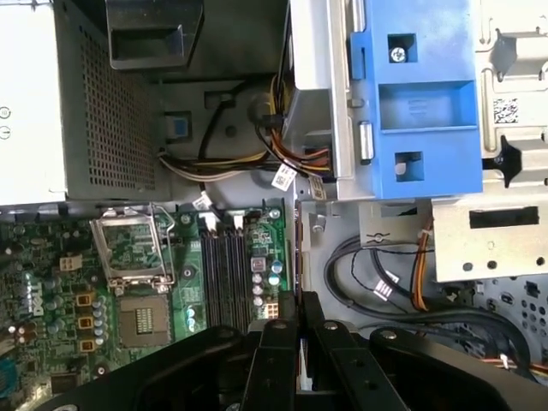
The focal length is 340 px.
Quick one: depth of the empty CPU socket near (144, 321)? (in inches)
About 10.7 inches
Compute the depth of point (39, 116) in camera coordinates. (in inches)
About 5.1 inches
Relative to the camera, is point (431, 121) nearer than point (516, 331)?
Yes
